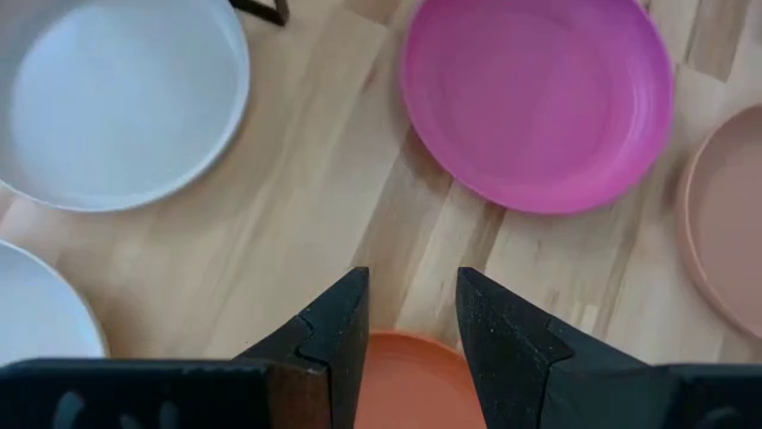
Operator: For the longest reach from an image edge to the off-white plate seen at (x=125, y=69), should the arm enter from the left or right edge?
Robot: right
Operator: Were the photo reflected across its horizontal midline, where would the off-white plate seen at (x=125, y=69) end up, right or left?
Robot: left
